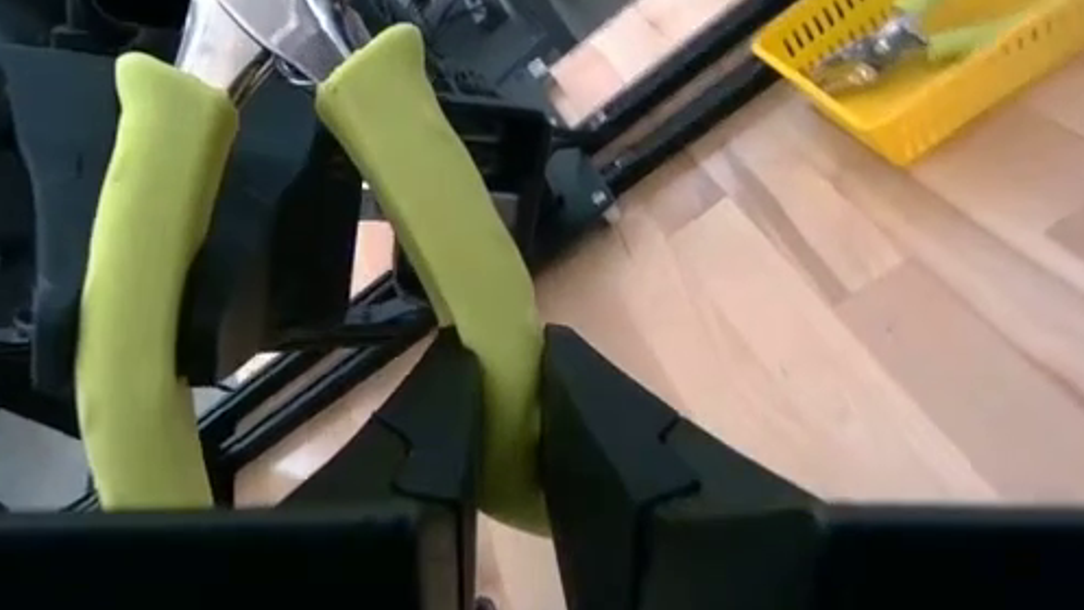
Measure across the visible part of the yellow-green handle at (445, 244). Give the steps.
Physical size ≈ 6.4 cm
Edge pixels: (364, 47), (538, 470)
Size in the image = √((538 − 364)² + (470 − 47)²) = 457 px
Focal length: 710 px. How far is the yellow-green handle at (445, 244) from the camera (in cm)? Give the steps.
Depth = focal length × physical size ÷ size in the image = 710 × 6.4 ÷ 457 = 9.9 cm
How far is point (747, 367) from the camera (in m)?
0.39
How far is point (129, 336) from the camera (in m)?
0.09
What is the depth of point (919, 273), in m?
0.36
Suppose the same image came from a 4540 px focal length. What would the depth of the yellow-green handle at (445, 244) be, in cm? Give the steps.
Depth = focal length × physical size ÷ size in the image = 4540 × 6.4 ÷ 457 = 63.6 cm
